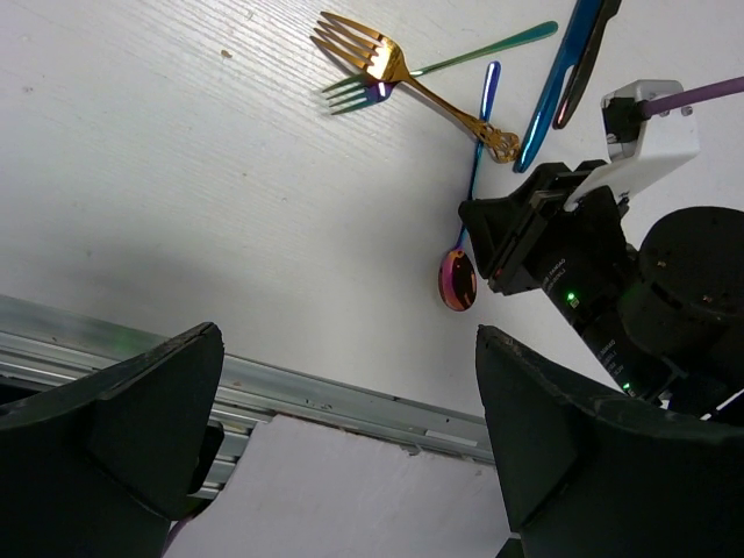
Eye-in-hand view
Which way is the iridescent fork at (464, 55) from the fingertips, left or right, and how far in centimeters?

Right: 8.3 centimeters

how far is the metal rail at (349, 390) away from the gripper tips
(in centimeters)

29.2 centimeters

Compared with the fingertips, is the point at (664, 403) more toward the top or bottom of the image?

Bottom

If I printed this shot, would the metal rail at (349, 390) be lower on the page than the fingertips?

Yes

